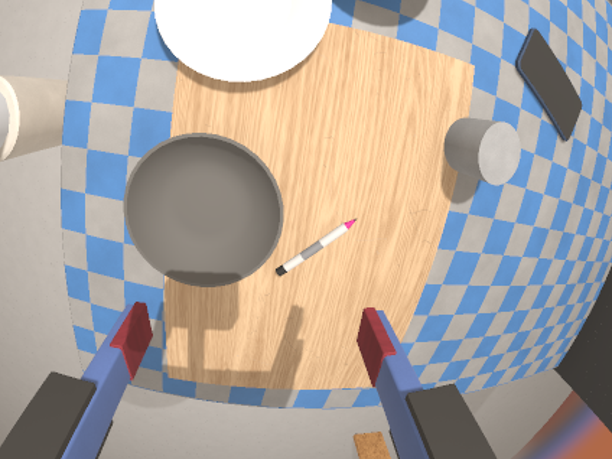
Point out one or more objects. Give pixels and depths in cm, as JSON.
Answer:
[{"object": "plate", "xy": [243, 2], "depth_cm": 20.2}, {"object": "cylinder", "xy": [482, 149], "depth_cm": 23.0}, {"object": "phone", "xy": [549, 82], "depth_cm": 27.0}, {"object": "pen", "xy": [315, 247], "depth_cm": 28.8}, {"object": "bowl", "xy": [204, 210], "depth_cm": 26.3}]

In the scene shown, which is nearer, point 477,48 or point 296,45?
point 296,45

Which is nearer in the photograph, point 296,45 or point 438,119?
point 296,45

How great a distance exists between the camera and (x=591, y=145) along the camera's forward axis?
325mm

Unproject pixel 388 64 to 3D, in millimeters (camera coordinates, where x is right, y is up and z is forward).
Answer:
(77, 142, 244)

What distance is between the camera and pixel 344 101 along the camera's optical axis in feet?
0.824

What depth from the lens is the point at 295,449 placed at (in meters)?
1.957

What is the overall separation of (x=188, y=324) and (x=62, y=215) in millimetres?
173

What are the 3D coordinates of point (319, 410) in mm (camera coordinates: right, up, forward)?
(117, -1147, 1780)

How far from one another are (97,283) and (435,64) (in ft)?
1.326

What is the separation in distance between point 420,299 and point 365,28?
29.1 centimetres

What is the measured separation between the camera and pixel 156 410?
1.620 meters

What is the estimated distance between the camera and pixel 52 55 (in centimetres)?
83.0

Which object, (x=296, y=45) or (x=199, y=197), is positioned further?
(x=199, y=197)

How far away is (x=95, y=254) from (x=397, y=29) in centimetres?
36.3

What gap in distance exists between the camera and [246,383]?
356 mm

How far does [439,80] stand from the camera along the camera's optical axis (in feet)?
0.841

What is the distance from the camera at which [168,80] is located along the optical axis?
221 mm
